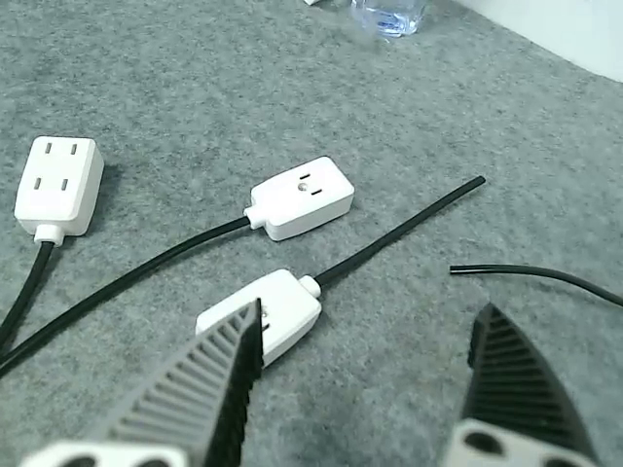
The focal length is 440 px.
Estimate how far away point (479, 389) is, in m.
0.089
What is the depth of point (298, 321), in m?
0.181
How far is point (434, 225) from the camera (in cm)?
24.7
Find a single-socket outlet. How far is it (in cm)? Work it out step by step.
Pixel: (300, 197)
Opposite edges: (250, 221), (346, 178)
Size in the image = sqrt((346 - 250)^2 + (221 - 178)^2) = 105 px
Physical size ≈ 5.5 cm
Distance from the camera = focal length * physical size / size in the image = 440 * 5.5 / 105 = 23.0 cm
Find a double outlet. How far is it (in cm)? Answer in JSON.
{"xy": [58, 186], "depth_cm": 20.5}
